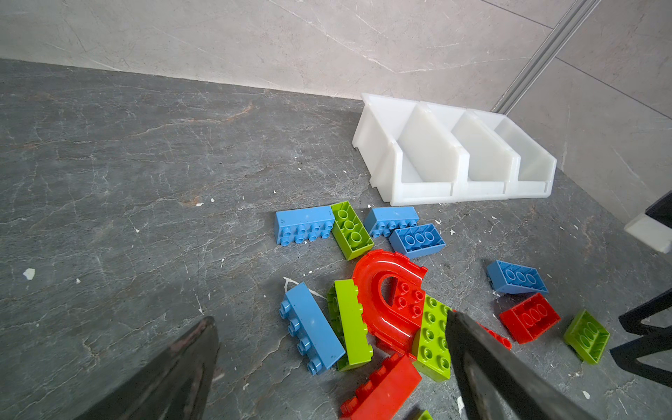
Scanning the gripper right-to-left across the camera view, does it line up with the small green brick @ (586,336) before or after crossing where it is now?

Before

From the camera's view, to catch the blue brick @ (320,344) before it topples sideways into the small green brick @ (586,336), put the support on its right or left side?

Right

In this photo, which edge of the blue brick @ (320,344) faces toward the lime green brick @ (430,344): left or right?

Right

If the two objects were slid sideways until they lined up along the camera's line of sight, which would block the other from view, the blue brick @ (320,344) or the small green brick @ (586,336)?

The blue brick

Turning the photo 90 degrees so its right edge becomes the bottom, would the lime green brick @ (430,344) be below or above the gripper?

Below

